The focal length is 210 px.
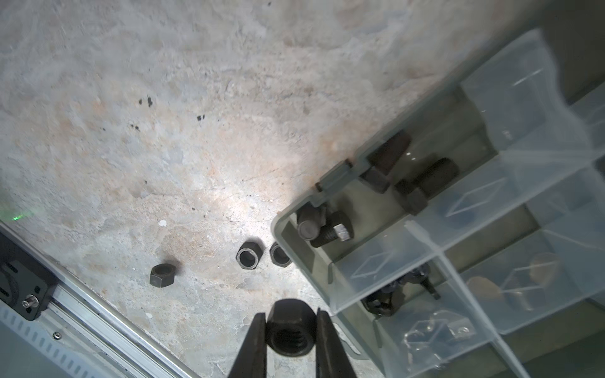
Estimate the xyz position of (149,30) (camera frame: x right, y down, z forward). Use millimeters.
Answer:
(-114, -129, 170)

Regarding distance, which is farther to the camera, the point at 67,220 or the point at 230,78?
the point at 67,220

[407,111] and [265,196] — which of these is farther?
[265,196]

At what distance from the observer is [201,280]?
0.219 m

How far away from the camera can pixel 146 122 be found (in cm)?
18.8

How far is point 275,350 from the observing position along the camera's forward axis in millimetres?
91

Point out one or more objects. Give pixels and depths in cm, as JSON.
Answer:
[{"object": "black nut", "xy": [290, 337], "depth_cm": 9.2}]

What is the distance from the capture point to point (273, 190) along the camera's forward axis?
7.31 inches

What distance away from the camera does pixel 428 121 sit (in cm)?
15.5

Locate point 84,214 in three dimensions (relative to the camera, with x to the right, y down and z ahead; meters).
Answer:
(-0.218, 0.010, 0.222)

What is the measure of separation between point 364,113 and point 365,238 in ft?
0.312

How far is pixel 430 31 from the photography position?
14.3 cm

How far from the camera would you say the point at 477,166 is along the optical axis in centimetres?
15.7

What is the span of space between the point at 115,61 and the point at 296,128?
0.163 metres

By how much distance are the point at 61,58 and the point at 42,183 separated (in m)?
0.120

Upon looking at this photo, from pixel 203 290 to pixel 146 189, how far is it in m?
0.111

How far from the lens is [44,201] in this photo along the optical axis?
226 mm

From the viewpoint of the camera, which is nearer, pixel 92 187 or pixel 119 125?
pixel 119 125
